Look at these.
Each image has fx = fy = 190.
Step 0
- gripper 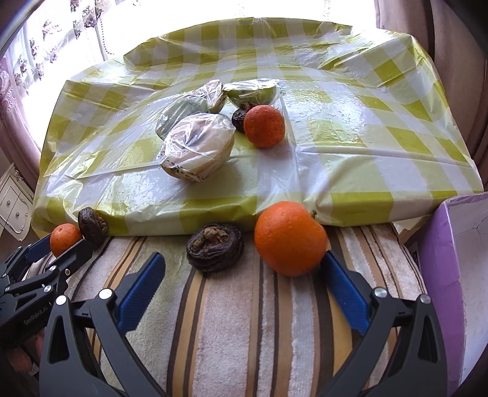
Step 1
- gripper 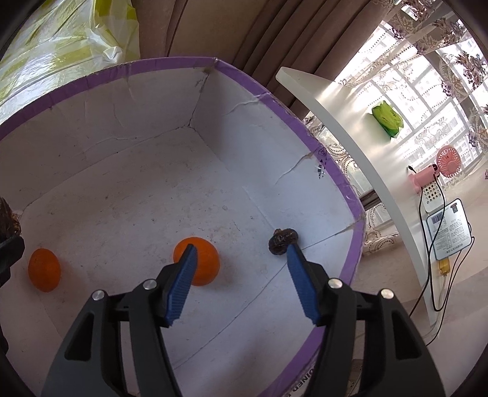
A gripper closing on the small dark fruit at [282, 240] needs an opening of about 3.5 centimetres.
